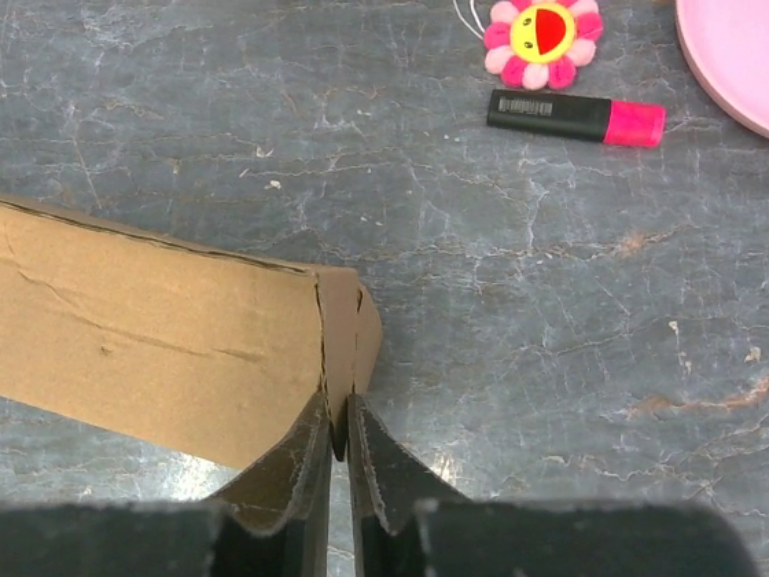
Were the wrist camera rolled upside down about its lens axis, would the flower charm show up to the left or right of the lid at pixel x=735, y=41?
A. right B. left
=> A
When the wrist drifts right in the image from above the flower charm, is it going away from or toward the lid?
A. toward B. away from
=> A
